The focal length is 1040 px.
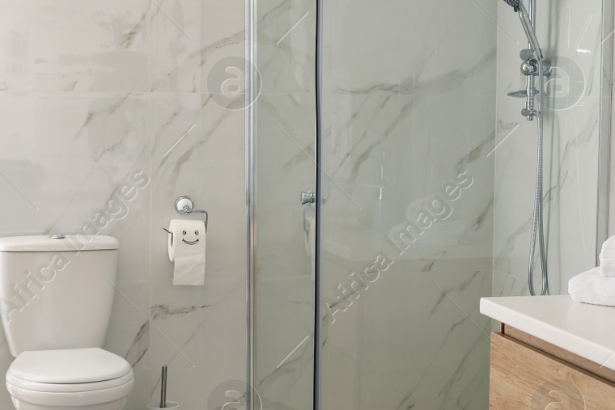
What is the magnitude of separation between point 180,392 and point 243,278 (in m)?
0.45

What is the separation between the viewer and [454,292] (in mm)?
2959

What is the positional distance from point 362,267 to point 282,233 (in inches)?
17.5

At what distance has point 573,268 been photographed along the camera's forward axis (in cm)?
298

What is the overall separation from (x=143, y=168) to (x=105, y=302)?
1.54ft

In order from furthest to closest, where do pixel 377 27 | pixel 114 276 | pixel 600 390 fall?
pixel 114 276
pixel 377 27
pixel 600 390

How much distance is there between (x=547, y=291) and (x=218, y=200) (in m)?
1.22

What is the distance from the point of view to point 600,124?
293 cm

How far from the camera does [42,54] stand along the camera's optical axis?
11.4ft

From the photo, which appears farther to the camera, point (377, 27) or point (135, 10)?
point (135, 10)

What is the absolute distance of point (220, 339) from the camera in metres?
3.65

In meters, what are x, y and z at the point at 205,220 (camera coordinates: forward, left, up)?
(3.58, 0.35, -0.05)

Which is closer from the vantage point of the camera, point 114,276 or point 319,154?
point 319,154

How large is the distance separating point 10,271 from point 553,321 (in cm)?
187

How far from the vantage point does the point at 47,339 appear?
3368mm

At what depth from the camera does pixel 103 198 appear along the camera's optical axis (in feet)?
11.6

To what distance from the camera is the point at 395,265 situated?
2928 mm

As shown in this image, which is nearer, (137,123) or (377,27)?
(377,27)

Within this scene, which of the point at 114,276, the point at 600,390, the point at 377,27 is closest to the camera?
the point at 600,390

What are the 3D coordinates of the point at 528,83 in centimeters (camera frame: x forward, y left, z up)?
(291, -63, 34)

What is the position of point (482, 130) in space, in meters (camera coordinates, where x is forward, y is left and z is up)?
(2.90, -0.49, 0.21)

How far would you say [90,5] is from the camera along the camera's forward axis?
11.4 ft

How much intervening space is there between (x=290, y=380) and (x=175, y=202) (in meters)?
0.76
